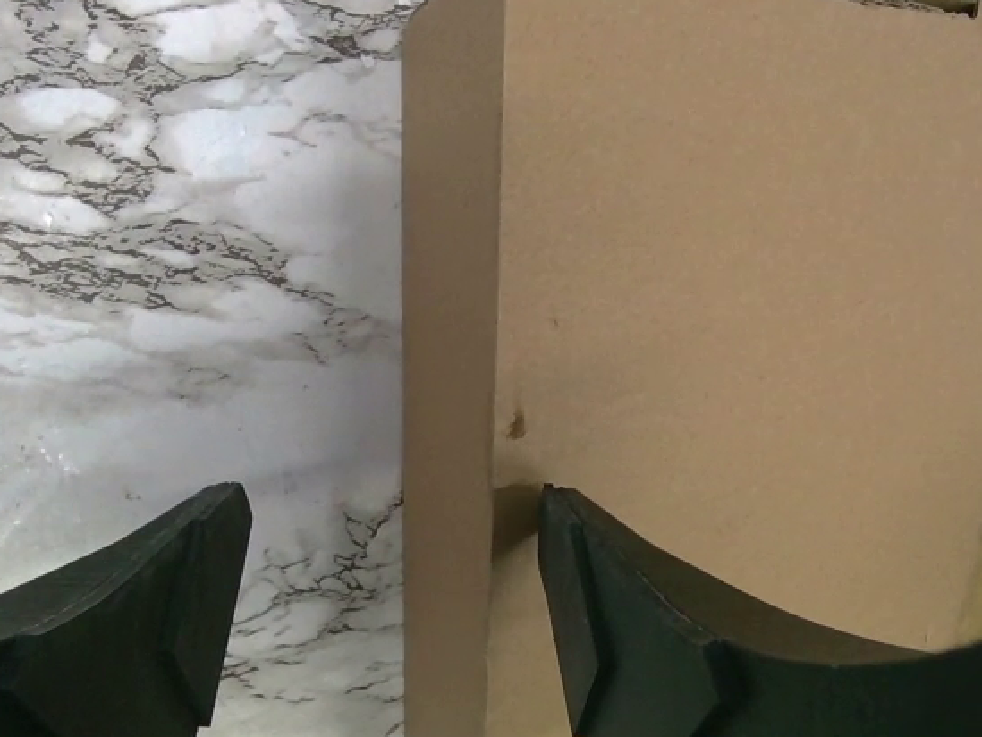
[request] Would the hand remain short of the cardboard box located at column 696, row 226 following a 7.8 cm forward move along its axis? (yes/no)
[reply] No.
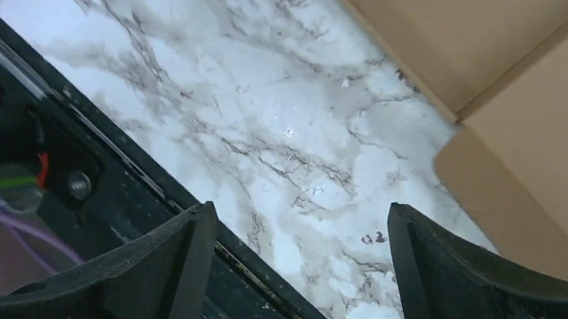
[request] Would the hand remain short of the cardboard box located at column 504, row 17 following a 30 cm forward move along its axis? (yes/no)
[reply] No.
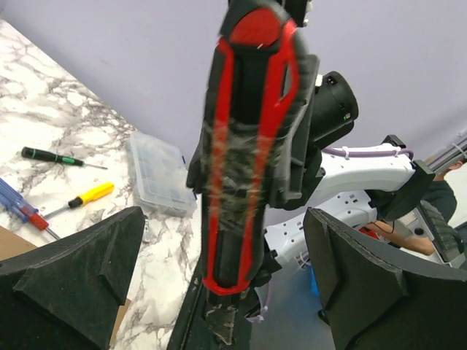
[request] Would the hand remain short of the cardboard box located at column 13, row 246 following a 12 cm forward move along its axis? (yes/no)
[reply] No.
